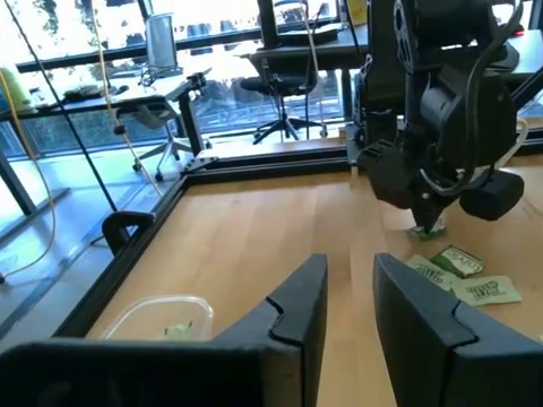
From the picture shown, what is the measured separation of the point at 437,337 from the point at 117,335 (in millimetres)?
350

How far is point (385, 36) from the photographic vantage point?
1.756 feet

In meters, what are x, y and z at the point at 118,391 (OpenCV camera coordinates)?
(-0.015, 0.018, 0.037)

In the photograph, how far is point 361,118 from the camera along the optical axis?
0.605 meters

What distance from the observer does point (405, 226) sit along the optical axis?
1.546 ft

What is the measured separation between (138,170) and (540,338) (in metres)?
2.965

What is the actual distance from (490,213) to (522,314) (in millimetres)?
104

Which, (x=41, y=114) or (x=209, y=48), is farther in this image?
(x=209, y=48)

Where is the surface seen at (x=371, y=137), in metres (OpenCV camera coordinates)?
(0.169, -0.111, 0.601)

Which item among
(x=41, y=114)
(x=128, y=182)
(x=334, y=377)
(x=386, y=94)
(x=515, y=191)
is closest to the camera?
(x=334, y=377)

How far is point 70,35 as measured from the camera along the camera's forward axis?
9.575 feet

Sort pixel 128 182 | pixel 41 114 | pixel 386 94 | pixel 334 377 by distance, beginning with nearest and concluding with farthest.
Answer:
pixel 334 377 → pixel 386 94 → pixel 41 114 → pixel 128 182

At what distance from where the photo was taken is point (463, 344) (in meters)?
0.054

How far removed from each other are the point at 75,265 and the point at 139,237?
1728 mm

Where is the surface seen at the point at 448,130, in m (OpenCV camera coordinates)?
(0.147, -0.061, 0.291)

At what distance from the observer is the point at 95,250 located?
2.107 m

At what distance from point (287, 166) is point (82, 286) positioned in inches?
62.43

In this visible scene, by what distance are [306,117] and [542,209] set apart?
2.734m

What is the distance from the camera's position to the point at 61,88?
75.35 inches

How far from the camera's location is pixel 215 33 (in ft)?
9.482

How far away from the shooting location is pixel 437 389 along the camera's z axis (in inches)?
2.27

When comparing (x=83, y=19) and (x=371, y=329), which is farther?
(x=83, y=19)

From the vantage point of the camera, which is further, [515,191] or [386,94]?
[386,94]
